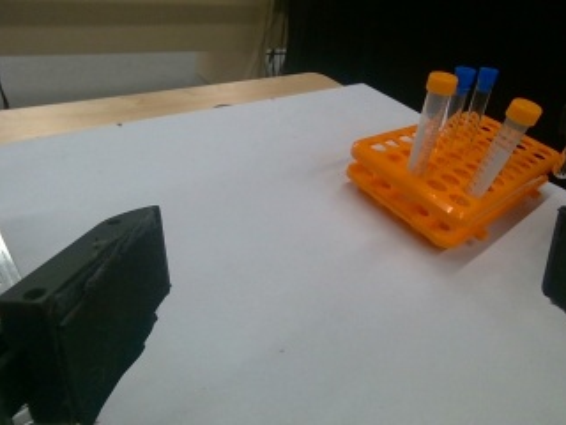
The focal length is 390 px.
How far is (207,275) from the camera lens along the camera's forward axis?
26.1cm

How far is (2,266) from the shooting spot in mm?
155

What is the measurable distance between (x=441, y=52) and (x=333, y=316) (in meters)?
1.119

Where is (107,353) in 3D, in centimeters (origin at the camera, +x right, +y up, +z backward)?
(-3.1, -2.5, -7.0)

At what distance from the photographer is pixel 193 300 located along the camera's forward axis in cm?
24.4

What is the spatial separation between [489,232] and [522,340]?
12.2cm

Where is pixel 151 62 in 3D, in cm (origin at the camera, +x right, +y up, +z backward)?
(-76.6, 87.8, -231.5)

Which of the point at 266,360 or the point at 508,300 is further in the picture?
the point at 508,300

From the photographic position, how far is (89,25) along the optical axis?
1.397m

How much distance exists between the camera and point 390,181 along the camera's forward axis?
32.0cm

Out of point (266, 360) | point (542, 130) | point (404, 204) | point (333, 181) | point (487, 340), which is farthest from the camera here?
point (542, 130)

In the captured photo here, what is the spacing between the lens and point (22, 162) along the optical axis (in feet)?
1.053

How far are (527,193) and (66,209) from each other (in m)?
0.421

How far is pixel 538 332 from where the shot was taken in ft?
0.869

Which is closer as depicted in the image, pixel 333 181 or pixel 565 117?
pixel 565 117

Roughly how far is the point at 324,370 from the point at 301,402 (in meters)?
0.024

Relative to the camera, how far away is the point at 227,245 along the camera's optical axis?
286mm

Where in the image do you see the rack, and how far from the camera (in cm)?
(448, 188), 30.7 cm
